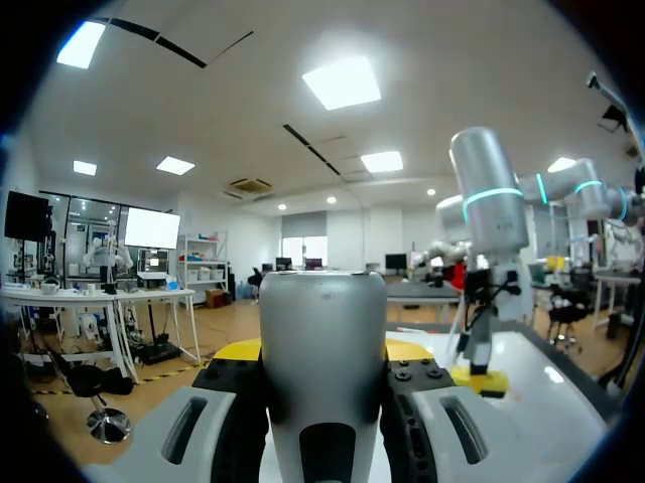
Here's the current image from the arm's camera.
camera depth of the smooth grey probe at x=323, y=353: 0.07 m
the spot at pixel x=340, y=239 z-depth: 5.34 m
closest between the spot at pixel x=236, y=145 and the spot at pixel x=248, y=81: the spot at pixel x=248, y=81
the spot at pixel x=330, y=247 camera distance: 5.41 m
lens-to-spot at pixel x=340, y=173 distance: 3.73 m
